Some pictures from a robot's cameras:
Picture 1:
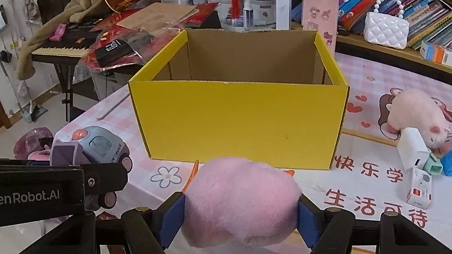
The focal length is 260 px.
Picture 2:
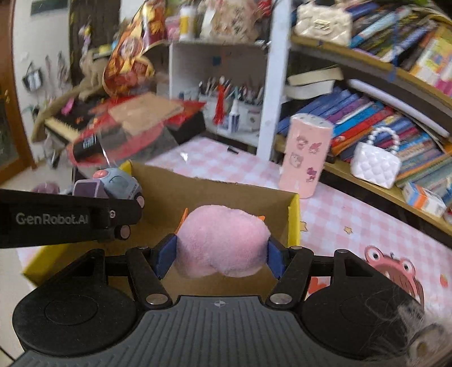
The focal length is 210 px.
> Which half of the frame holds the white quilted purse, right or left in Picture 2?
Right.
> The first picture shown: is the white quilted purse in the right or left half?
Right.
